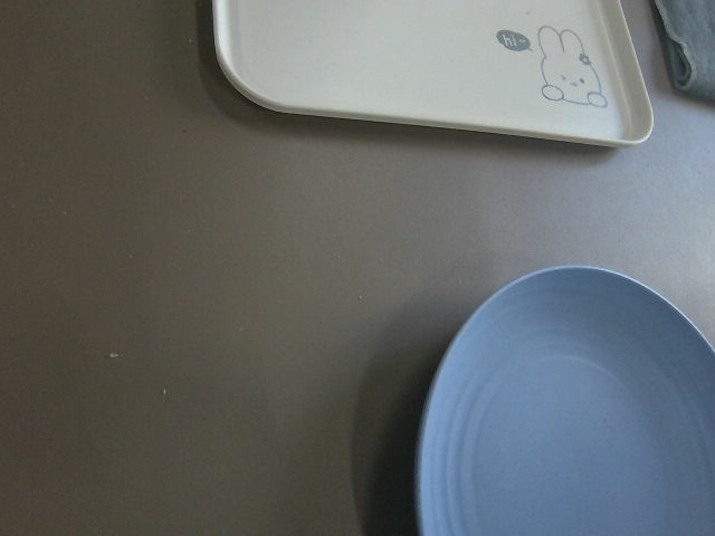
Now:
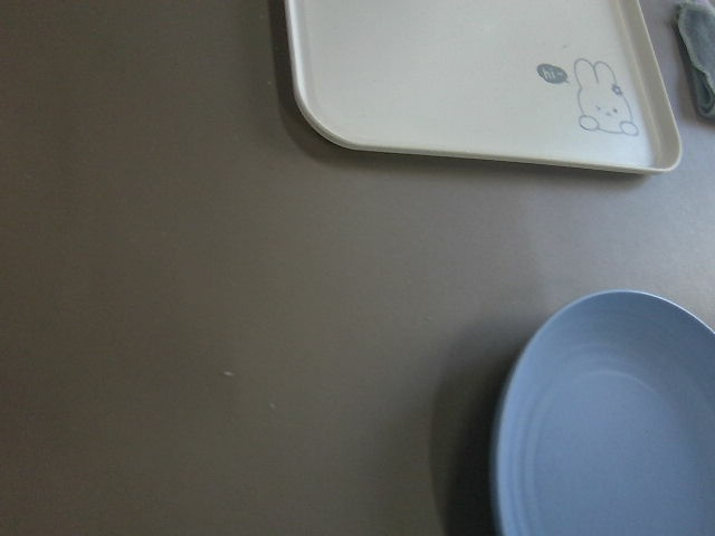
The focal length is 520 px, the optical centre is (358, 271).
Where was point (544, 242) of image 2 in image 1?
[497, 217]
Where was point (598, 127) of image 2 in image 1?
[562, 98]
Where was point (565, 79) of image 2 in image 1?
[528, 47]
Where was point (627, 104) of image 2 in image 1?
[595, 74]
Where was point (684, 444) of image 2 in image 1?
[648, 437]
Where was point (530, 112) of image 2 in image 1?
[485, 79]
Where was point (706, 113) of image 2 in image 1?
[682, 86]
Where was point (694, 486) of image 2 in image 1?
[658, 482]
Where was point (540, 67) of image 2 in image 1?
[500, 33]
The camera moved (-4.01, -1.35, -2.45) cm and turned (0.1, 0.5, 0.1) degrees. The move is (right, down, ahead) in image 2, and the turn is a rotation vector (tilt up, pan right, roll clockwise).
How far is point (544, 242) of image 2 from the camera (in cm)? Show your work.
Match in image 1: (497, 217)
Lens distortion: small
With the camera's turn undone = (497, 217) rotated by (-0.1, -0.5, -0.1) degrees = (492, 218)
Disparity in x = 492 - 544 = -52 px
Pixels from centre = 492 - 358 = 134 px
Depth = (focal length · move right - pixels from centre · move ahead) / disparity = (520 · (-4.01) - 134 · (-2.45)) / (-52) = (-2085.2 - (-328.3)) / (-52) = -1756.9 / (-52) = 33.8 cm
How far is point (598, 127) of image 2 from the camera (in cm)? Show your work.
Match in image 1: (562, 98)
Lens distortion: small
With the camera's turn undone = (562, 98) rotated by (-0.1, -0.5, -0.1) degrees = (556, 99)
Disparity in x = 556 - 598 = -42 px
Pixels from centre = 556 - 358 = 198 px
Depth = (focal length · move right - pixels from centre · move ahead) / disparity = (520 · (-4.01) - 198 · (-2.45)) / (-42) = (-2085.2 - (-485.1)) / (-42) = -1600.1 / (-42) = 38.1 cm
